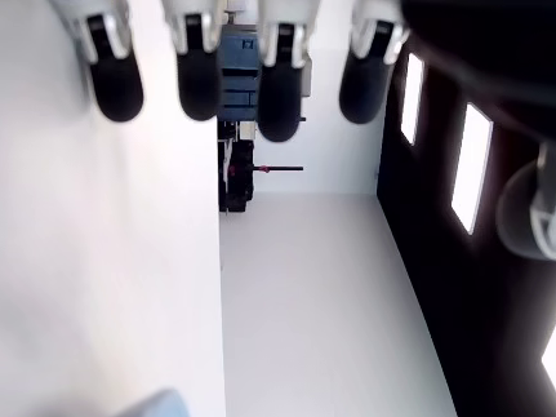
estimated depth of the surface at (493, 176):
3.08 m
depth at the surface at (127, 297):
0.19 m
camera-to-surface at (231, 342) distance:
3.41 m
